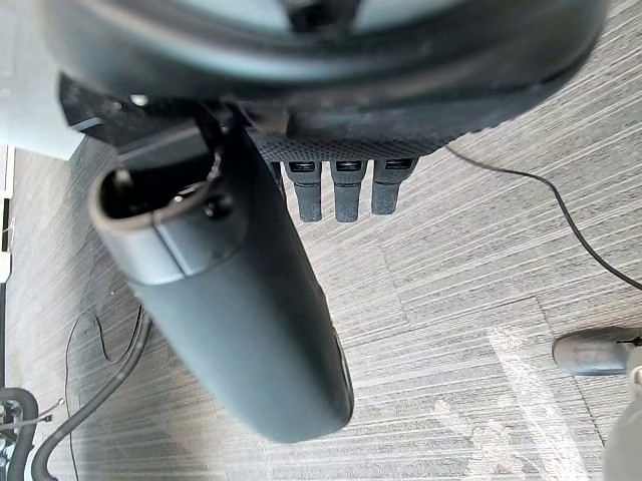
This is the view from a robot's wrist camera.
The difference in camera distance, the spot at pixel (x=443, y=244) minus the spot at pixel (x=583, y=198), is twelve centimetres.
In terms of distance to the camera, between the spot at pixel (x=171, y=450) and the spot at pixel (x=482, y=217) the larger belongs to the spot at pixel (x=171, y=450).
The segment joining the spot at pixel (x=583, y=198) and the spot at pixel (x=482, y=217) has a length of fifteen centimetres.
In this photo, of the spot at pixel (x=381, y=389) and the spot at pixel (x=231, y=462), the one closer to the camera is the spot at pixel (x=381, y=389).
From the viewpoint of this photo, the spot at pixel (x=394, y=355) is sixty-seven centimetres away.
